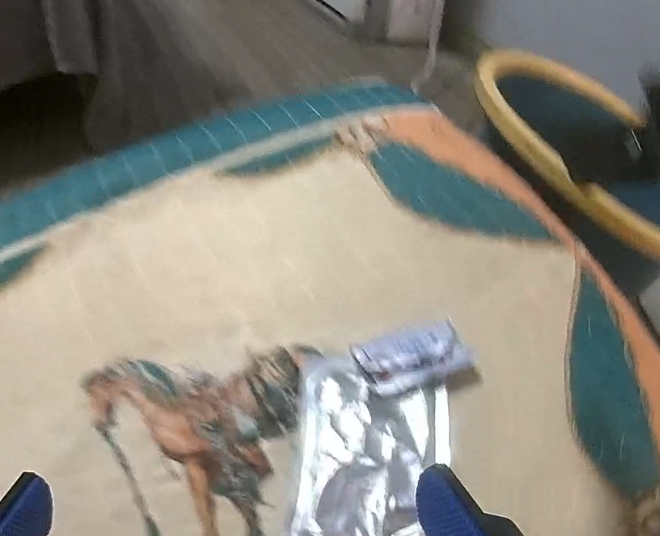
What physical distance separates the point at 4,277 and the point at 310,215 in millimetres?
183

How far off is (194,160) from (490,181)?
0.646 ft

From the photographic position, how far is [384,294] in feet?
0.784

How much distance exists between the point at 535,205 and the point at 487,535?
25.9 centimetres

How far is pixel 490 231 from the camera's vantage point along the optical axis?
271mm

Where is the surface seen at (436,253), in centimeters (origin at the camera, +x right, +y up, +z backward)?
(6.1, 0.9, -25.8)

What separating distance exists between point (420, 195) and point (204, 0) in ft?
3.971

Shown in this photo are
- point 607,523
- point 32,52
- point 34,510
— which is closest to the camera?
point 34,510

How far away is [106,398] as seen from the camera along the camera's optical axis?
0.186 m

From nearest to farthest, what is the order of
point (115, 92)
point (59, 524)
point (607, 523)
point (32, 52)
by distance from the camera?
point (59, 524) < point (607, 523) < point (32, 52) < point (115, 92)

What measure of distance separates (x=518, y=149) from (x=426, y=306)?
0.486 feet

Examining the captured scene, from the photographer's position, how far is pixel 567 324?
0.771 feet

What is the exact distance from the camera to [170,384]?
196mm

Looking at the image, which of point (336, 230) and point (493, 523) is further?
point (336, 230)

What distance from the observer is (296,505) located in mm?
169

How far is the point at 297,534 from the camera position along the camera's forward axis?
159mm

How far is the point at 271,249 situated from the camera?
249 millimetres

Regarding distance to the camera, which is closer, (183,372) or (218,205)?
(183,372)

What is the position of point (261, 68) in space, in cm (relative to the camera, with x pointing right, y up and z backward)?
(-11.9, 40.7, -85.3)

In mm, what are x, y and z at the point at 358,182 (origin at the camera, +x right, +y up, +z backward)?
(19, 54, -286)

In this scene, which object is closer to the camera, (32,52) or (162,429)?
(162,429)

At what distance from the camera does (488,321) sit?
0.766 ft

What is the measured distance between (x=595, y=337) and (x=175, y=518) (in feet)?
0.786
